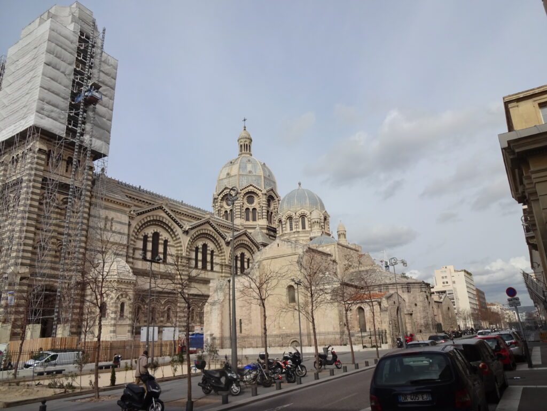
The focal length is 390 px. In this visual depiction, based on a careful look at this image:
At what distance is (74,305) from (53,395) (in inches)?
624

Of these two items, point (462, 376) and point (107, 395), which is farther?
point (107, 395)

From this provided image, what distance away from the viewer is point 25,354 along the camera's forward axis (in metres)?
22.7

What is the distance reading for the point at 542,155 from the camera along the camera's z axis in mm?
13406

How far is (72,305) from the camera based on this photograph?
26109mm

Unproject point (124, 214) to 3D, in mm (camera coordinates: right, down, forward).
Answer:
(-13029, 819, 34125)

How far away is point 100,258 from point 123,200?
5.60m

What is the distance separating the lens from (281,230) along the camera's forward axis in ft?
188

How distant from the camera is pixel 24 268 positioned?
25188 millimetres

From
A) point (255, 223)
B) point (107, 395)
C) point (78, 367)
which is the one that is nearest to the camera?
point (107, 395)

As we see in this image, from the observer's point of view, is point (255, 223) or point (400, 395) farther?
point (255, 223)

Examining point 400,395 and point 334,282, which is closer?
point 400,395

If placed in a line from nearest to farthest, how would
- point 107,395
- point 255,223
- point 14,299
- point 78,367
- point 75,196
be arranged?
point 107,395 → point 78,367 → point 14,299 → point 75,196 → point 255,223

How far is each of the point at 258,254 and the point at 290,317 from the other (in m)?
6.80

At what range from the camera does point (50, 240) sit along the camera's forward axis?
1078 inches

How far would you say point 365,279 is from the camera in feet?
131

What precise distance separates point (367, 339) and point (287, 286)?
7.97m

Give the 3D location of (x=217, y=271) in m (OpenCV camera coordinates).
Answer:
(-6.14, 7.26, 42.88)

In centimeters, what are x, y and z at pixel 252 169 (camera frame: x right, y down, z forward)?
(-331, -581, 6275)

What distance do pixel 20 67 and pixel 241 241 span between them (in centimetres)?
2765

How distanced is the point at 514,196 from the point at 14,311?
2873 centimetres

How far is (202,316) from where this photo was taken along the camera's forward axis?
39844 mm

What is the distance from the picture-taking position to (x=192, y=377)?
18.4m
